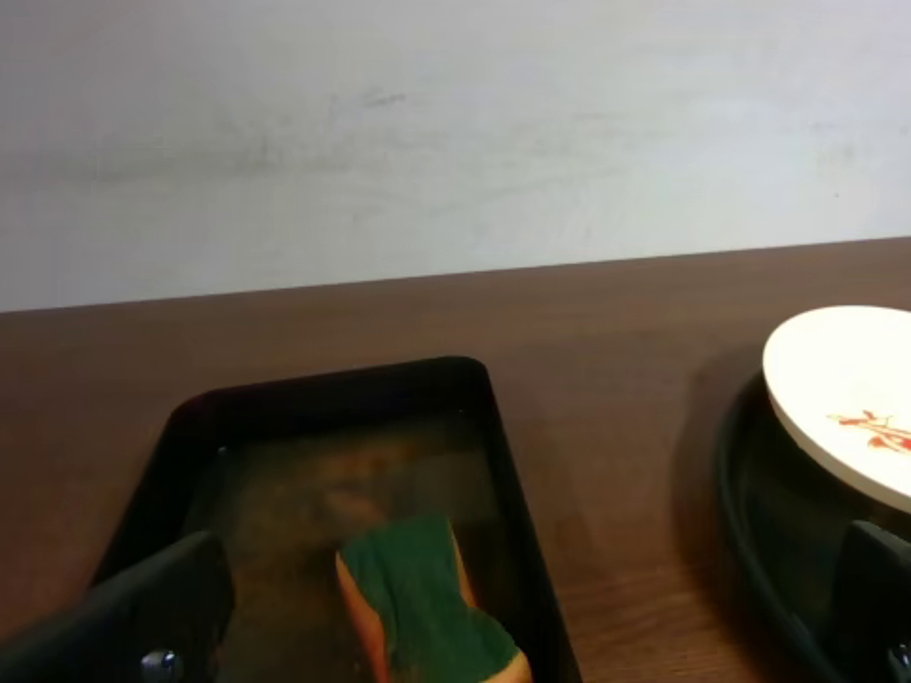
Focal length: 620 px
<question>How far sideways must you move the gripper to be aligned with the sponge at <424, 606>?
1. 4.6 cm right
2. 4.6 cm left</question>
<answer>2</answer>
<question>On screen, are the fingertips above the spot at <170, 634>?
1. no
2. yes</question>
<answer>2</answer>
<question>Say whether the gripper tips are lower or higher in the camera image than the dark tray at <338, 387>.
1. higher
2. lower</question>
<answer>2</answer>
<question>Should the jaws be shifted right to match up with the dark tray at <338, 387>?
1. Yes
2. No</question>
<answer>2</answer>
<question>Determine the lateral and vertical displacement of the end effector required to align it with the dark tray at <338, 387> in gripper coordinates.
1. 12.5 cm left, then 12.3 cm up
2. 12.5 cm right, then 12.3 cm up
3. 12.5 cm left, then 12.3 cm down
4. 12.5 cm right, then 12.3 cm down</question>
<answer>3</answer>
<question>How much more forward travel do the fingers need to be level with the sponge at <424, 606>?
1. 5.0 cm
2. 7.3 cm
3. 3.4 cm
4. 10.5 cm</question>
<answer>4</answer>
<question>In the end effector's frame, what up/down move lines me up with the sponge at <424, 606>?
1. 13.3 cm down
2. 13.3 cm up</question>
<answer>1</answer>
